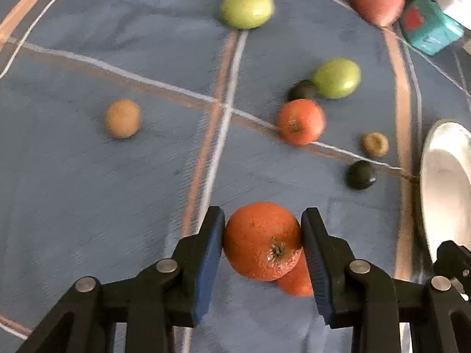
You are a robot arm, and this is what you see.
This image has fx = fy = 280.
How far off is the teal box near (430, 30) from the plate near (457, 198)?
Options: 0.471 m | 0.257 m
0.257 m
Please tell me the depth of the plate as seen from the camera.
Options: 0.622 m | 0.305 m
0.305 m
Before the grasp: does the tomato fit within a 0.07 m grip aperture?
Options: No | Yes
Yes
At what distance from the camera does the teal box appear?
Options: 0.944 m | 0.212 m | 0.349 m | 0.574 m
0.349 m
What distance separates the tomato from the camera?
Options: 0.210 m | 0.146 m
0.210 m
